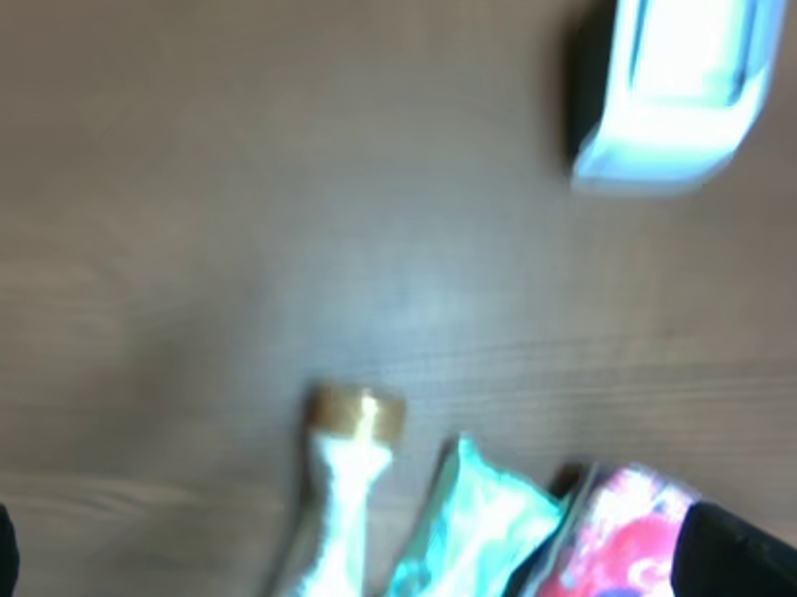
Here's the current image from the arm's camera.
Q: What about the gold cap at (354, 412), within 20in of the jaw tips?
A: Yes.
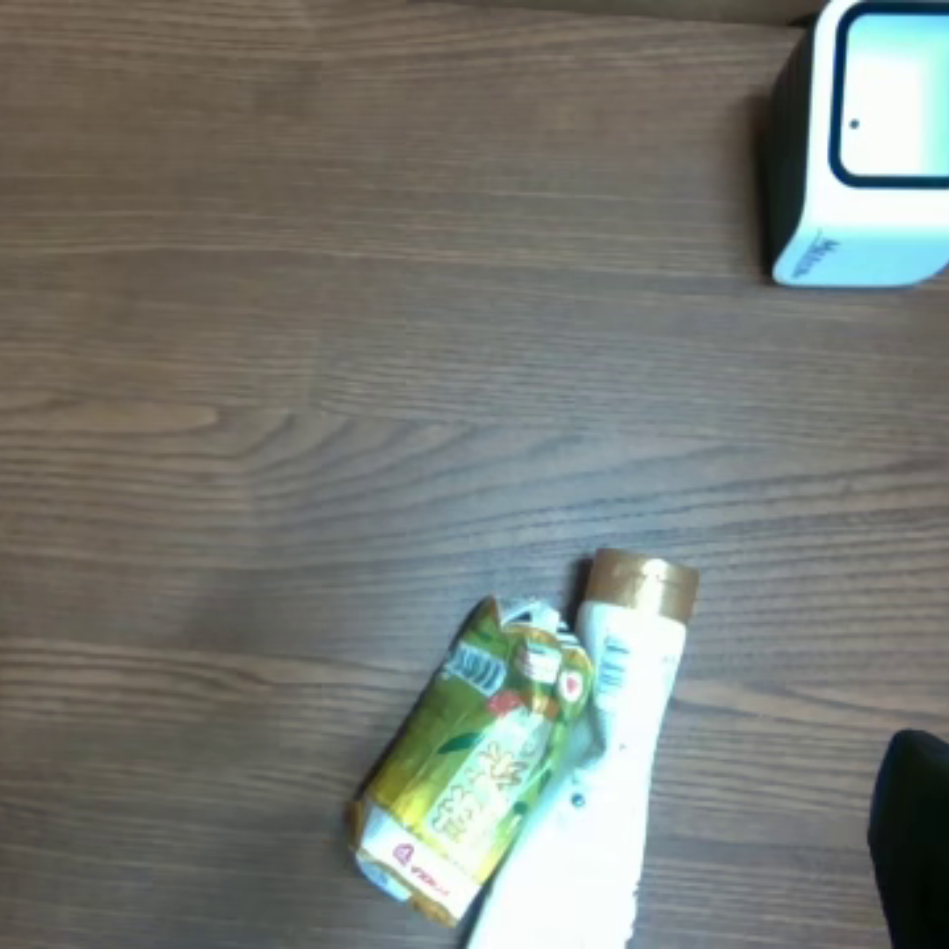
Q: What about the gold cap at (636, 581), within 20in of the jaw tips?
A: Yes.
